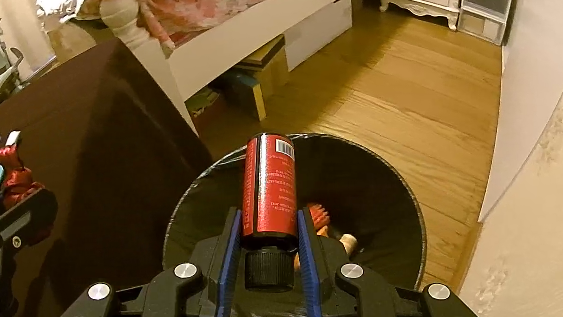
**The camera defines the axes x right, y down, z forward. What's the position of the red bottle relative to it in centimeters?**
(0.0, 2.2, 11.2)

